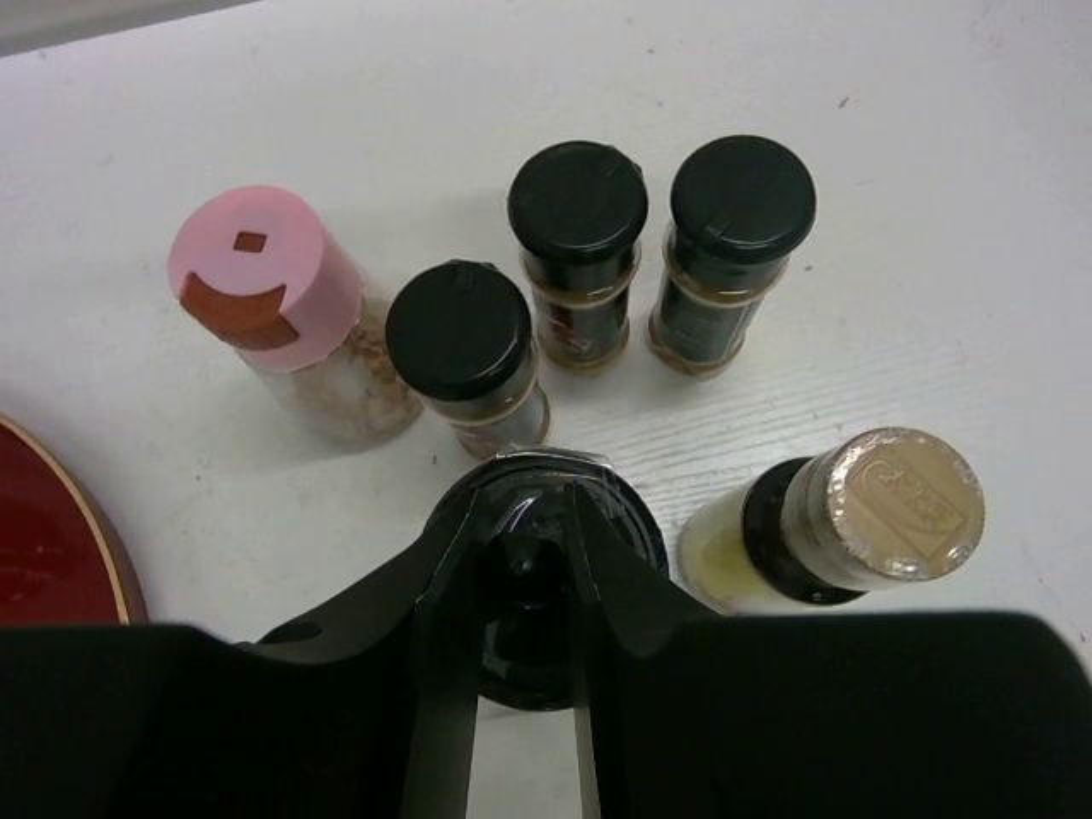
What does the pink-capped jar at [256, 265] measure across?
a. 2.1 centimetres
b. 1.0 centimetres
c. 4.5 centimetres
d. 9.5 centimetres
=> c.
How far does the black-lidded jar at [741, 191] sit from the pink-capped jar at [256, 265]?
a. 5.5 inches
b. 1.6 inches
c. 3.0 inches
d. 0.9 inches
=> a.
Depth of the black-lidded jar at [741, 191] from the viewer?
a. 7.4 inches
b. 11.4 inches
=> a.
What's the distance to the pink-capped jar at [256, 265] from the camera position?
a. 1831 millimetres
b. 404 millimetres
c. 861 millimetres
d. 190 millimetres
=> d.
